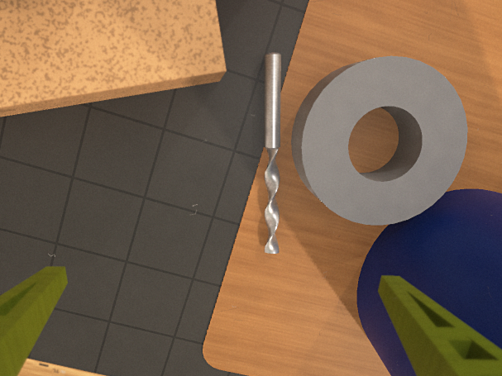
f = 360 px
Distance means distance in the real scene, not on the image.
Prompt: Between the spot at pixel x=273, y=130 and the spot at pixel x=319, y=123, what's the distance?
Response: 21 mm

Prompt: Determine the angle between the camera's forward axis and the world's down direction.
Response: 16°

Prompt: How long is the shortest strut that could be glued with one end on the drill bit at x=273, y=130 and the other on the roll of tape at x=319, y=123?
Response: 6 mm

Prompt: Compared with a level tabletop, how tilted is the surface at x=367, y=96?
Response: 0°

